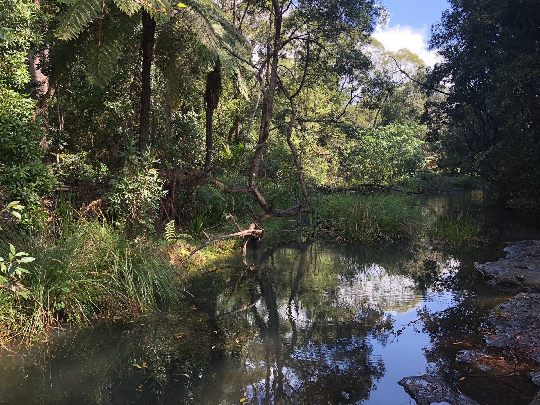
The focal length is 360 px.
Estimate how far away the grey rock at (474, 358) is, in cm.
354.9
